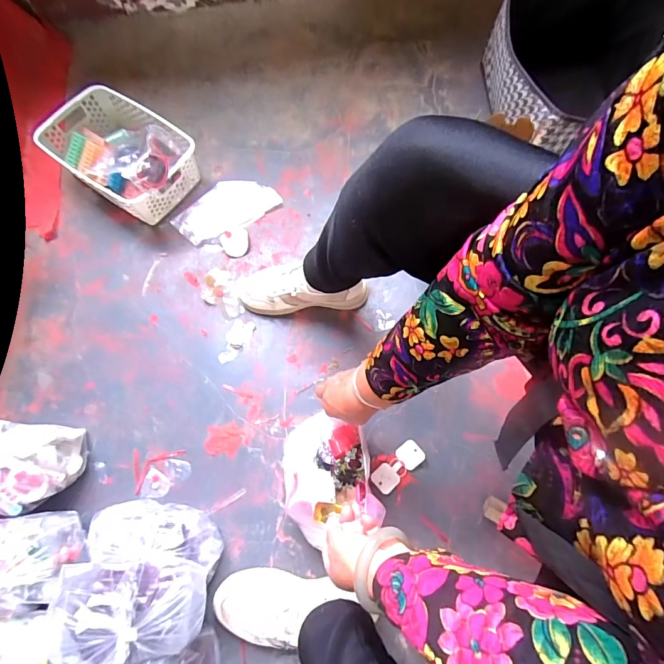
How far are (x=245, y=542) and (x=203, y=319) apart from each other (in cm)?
40.8

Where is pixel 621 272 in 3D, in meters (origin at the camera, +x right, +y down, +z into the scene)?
(0.134, -0.028, 0.180)

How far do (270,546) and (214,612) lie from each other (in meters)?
0.115

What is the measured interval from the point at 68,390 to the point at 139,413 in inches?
5.60

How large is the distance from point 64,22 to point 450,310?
140.7 cm

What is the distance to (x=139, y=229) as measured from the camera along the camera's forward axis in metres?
0.842

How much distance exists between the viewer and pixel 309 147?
2.982 feet

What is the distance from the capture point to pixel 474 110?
3.103 ft

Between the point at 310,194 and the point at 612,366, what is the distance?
30.45 inches

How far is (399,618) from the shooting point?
1.052ft

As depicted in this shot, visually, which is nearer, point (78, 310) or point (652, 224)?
point (652, 224)

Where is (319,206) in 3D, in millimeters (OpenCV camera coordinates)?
(-27, -277, 858)

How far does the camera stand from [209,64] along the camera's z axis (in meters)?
1.030

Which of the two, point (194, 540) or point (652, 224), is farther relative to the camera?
point (194, 540)

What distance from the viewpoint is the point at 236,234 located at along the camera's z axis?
0.827m

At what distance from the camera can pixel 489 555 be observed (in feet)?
2.018

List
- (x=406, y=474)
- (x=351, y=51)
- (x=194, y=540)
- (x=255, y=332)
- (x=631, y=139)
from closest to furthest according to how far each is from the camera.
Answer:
(x=631, y=139), (x=194, y=540), (x=406, y=474), (x=255, y=332), (x=351, y=51)

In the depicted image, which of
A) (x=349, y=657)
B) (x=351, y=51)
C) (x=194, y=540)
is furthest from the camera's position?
(x=351, y=51)

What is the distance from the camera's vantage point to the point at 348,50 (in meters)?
1.008

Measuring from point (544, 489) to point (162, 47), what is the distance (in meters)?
1.305

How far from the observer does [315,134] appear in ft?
3.023

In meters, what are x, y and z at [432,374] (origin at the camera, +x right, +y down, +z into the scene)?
(0.102, 0.043, 0.391)
